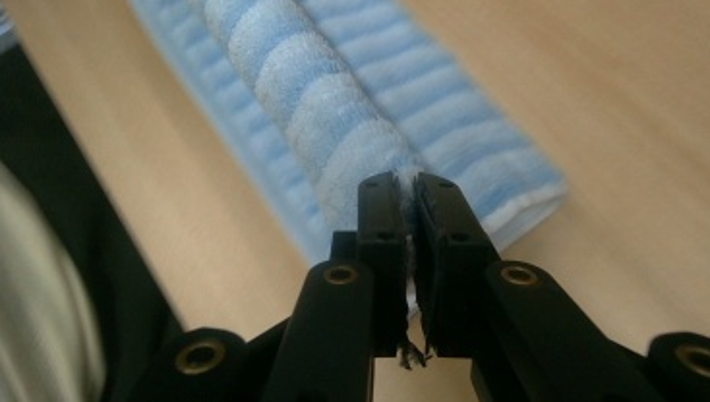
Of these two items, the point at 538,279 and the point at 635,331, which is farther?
the point at 635,331

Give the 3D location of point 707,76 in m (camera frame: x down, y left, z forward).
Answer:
(-0.066, -0.187, 0.216)

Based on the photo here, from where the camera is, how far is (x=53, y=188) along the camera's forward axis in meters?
0.254

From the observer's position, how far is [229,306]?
0.201 meters

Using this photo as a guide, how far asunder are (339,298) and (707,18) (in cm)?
28.0

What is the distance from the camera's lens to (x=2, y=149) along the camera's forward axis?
0.262 metres

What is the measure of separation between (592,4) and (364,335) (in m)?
0.258

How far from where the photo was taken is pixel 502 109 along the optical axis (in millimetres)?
220

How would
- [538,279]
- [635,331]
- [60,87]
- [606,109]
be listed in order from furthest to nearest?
[60,87], [606,109], [635,331], [538,279]

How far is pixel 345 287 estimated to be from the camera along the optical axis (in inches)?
2.80

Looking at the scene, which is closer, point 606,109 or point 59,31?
point 606,109

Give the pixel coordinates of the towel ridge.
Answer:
(302, 84)

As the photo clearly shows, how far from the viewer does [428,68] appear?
0.760ft

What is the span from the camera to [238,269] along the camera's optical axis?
0.206 metres

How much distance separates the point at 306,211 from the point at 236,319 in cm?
6.0

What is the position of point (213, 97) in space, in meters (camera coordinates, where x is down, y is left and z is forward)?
(-0.057, 0.078, 0.232)

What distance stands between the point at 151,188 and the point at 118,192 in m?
0.018

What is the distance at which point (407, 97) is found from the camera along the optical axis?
225mm
